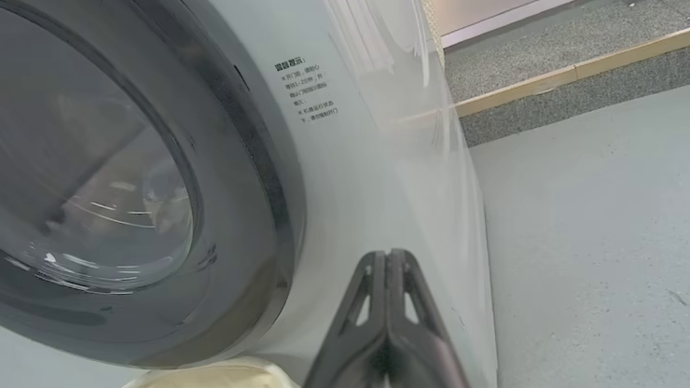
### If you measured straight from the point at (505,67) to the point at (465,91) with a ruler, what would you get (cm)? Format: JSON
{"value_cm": 11.5}

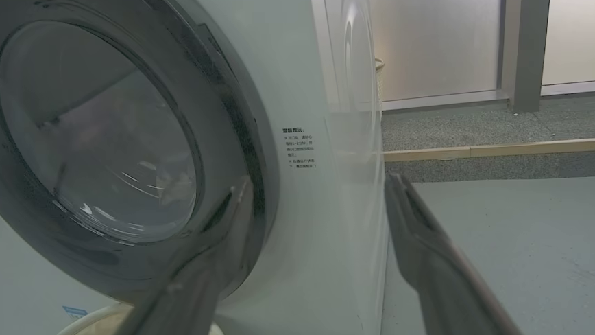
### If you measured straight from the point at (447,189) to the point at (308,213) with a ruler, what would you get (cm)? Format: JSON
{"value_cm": 76.4}

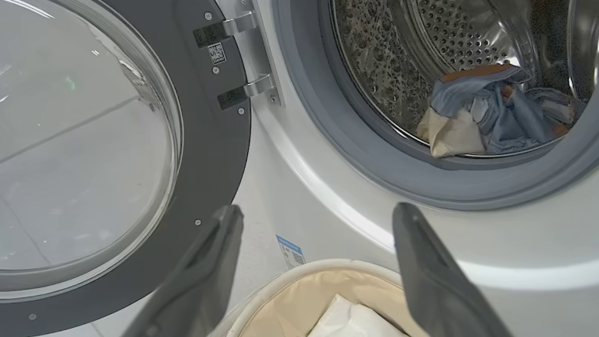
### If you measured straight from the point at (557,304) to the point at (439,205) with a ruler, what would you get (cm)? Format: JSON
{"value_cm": 13.5}

